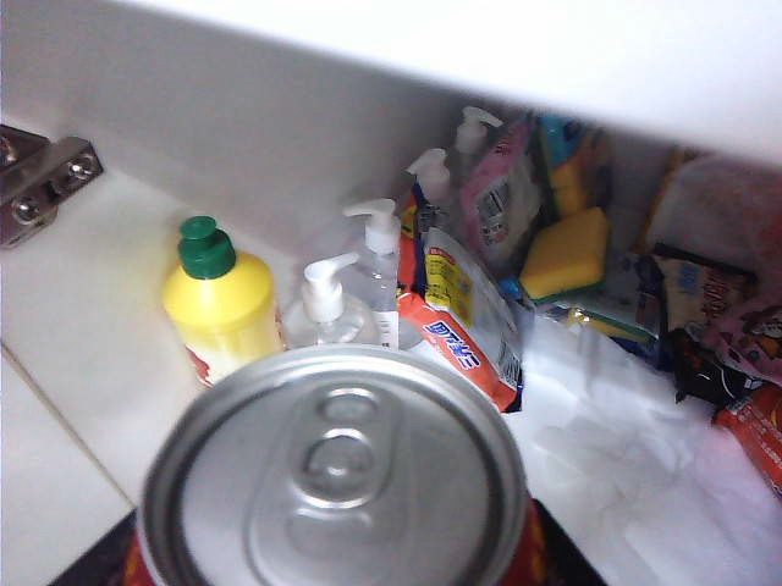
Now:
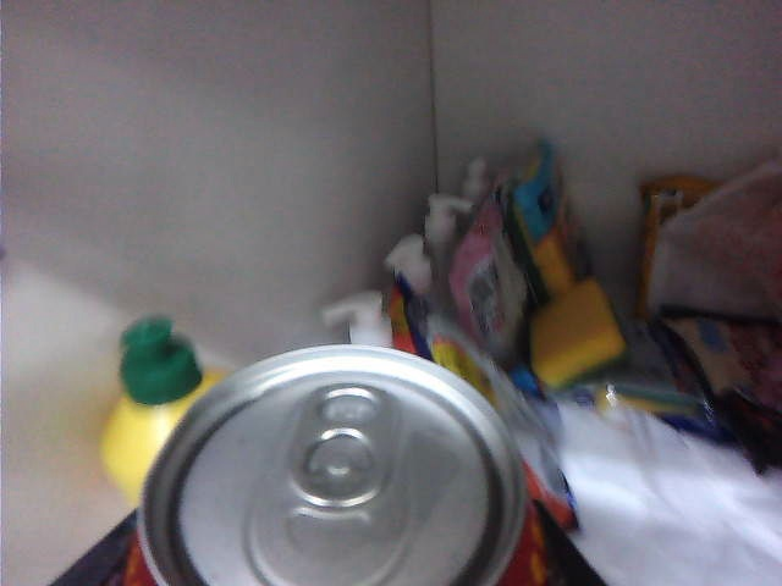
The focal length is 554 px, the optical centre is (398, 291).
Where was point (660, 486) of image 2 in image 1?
[595, 392]
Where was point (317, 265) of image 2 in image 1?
[345, 168]
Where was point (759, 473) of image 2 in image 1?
[679, 400]
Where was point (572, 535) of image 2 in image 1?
[513, 415]
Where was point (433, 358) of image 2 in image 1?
[425, 264]
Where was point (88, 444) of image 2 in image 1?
[155, 295]
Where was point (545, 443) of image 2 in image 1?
[510, 344]
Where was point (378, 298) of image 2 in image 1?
[392, 206]
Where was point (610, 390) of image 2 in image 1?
[578, 312]
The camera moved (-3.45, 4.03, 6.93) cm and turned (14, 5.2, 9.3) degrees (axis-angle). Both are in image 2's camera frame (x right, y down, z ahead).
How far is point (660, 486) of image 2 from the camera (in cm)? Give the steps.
Match in image 1: (595, 392)
Lens distortion: small
Without the rotation = (595, 392) rotated by (-14, -5.2, -9.3) degrees = (577, 504)
Disparity in x = 577 - 660 = -83 px
Pixels from centre = 577 - 398 = 179 px
Depth = (focal length * move right - pixels from centre * move ahead) / disparity = (554 * (-3.45) - 179 * 6.93) / (-83) = (-1911.3 - 1240.47) / (-83) = -3151.77 / (-83) = 38.0 cm
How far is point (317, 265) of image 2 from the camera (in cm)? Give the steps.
Match in image 1: (345, 168)
Lens distortion: small
Without the rotation = (345, 168) rotated by (-14, -5.2, -9.3) degrees = (287, 318)
Disparity in y = 318 - 265 = 53 px
Pixels from centre = 318 - 291 = 27 px
Depth = (focal length * move down - pixels from centre * move ahead) / disparity = (554 * 4.03 - 27 * 6.93) / 53 = (2232.62 - 187.11) / 53 = 2045.51 / 53 = 38.6 cm
